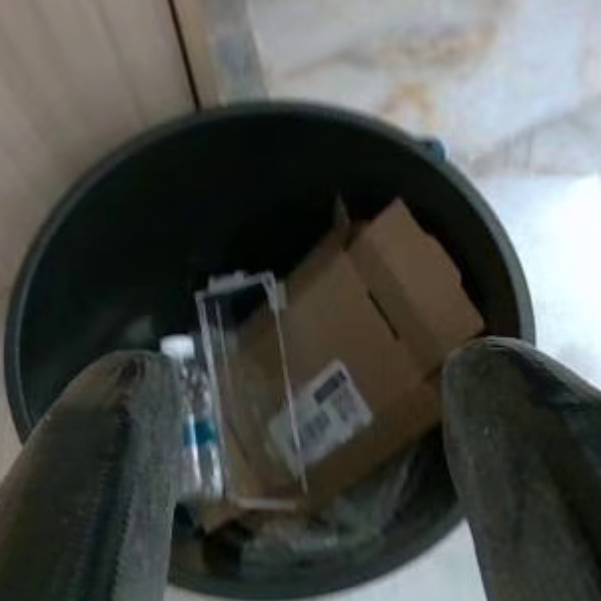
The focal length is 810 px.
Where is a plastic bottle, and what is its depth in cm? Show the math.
Location: (206, 480)
Opposite edges: (180, 336), (207, 497)
Size in the image = √((207 − 180)² + (497 − 336)²) = 163 px
Actual size ≈ 13.1 cm
Distance from the camera = focal length × actual size / size in the image = 810 × 13.1 / 163 = 65.1 cm
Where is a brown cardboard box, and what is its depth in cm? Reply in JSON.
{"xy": [378, 310], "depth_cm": 53.9}
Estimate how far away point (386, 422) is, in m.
0.551
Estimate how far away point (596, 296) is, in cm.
71.5
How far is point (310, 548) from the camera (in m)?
0.580
